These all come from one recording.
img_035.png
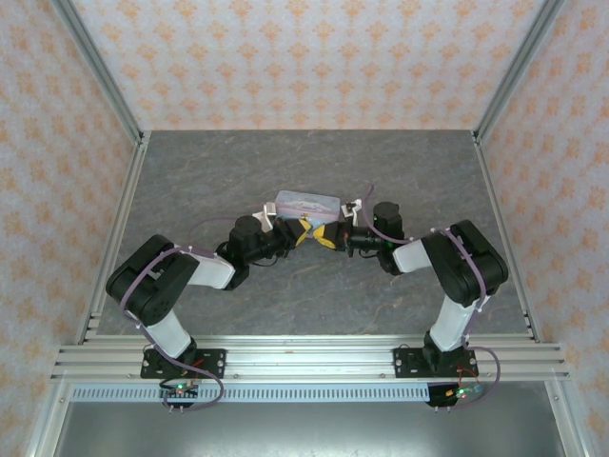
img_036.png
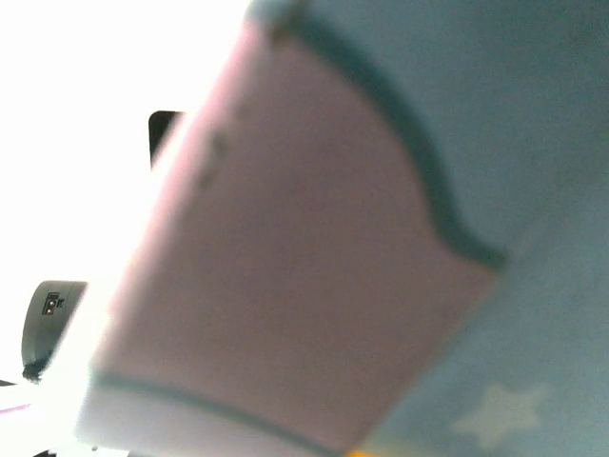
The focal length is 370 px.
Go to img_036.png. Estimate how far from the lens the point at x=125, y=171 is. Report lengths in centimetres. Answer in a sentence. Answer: It's roughly 66.1 cm from the lens.
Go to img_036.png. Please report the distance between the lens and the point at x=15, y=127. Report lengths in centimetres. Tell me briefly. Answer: Close to 61.6 cm.
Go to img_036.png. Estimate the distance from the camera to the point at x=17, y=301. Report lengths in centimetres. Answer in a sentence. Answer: It's about 65.9 cm away.
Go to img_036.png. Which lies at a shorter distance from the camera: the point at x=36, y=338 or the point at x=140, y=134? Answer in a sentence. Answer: It looks like the point at x=36, y=338 is nearer.
